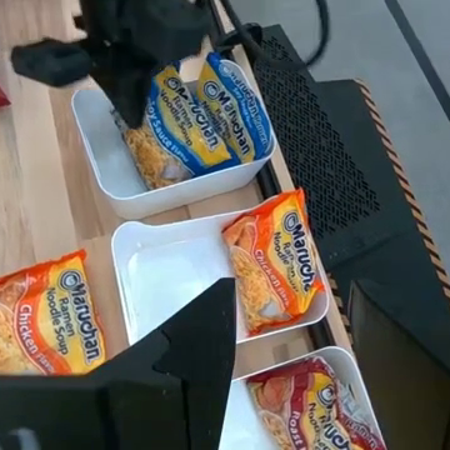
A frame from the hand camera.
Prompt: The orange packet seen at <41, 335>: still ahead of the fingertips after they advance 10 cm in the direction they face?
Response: Yes.

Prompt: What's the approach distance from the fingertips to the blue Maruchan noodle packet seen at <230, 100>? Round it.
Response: 37 cm.

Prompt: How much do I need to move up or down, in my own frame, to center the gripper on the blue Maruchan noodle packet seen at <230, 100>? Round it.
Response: Up by 3 cm.

